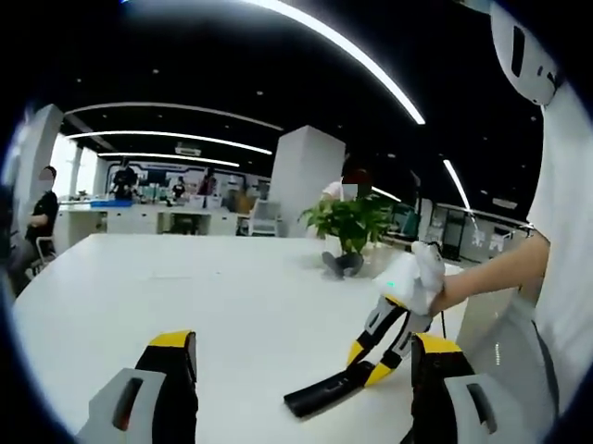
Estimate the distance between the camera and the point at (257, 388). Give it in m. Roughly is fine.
0.2 m.
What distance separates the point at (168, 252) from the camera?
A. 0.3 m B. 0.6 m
B
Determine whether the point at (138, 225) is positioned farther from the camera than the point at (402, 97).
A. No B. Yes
B
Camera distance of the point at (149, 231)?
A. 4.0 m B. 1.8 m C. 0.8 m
B
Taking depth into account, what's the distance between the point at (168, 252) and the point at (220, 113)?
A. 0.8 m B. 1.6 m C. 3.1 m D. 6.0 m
C
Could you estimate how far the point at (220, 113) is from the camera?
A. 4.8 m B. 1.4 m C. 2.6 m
C
